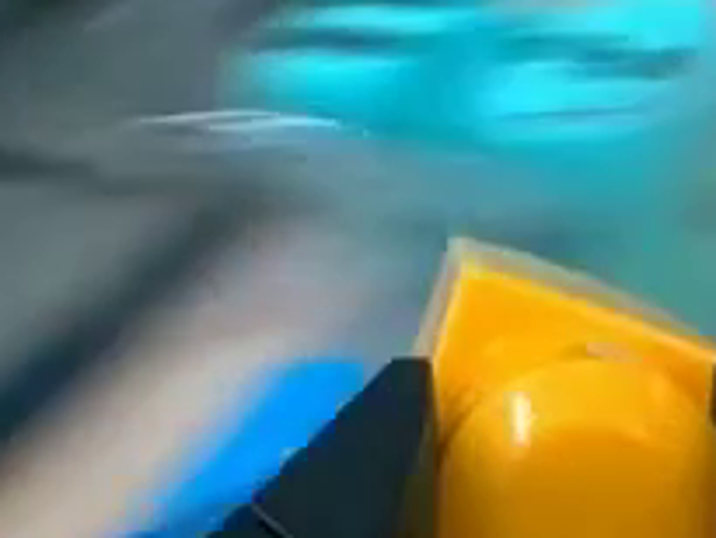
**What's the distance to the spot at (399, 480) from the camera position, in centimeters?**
Approximately 7.9 centimeters.

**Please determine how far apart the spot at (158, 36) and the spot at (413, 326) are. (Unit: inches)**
~123.5 inches

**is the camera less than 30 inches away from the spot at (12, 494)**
yep

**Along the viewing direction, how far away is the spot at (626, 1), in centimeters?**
32.5 centimeters.

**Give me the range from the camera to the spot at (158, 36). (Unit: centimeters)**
337.9 centimeters from the camera.

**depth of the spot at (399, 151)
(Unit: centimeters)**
About 32.4 centimeters from the camera.

